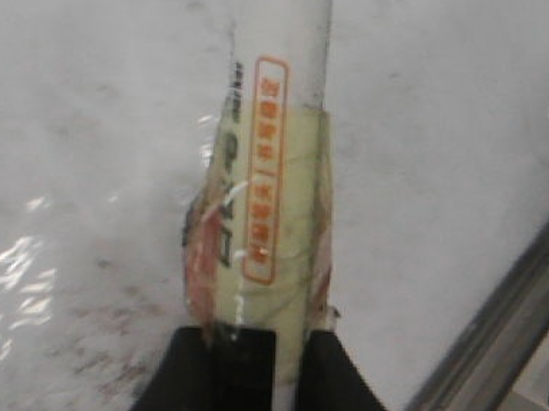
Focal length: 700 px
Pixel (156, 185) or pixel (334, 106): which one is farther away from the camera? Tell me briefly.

It's pixel (334, 106).

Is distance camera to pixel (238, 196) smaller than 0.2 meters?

yes

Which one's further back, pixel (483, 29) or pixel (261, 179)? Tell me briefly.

Pixel (483, 29) is further away.

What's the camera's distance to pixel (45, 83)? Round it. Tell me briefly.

It's roughly 0.15 meters from the lens.

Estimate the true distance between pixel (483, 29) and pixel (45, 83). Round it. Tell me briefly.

My estimate is 0.15 meters.

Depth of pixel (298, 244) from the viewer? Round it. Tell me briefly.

It's 0.11 meters away.

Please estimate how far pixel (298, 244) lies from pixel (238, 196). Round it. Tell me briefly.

The distance is about 0.01 meters.

